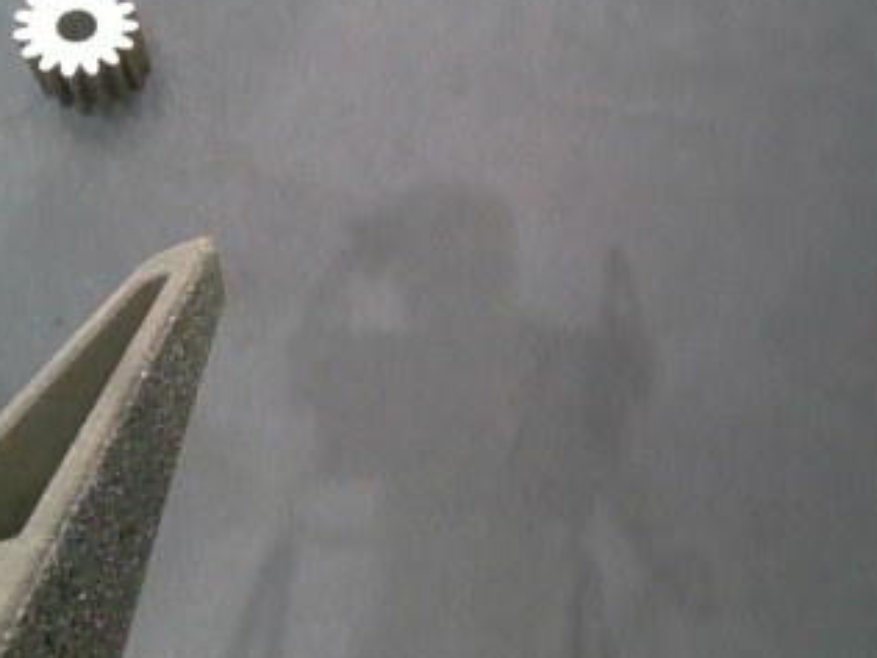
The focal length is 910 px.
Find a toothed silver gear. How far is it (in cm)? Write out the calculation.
Pixel: (81, 45)
Opposite edges: (34, 74), (134, 14)
Size in pixels = √((134 − 34)² + (74 − 14)²) = 117 px
Actual size ≈ 4.1 cm
Distance = focal length × actual size ÷ size in pixels = 910 × 4.1 ÷ 117 = 31.9 cm
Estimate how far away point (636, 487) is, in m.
0.326
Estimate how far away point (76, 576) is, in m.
0.081
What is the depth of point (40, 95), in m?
0.341
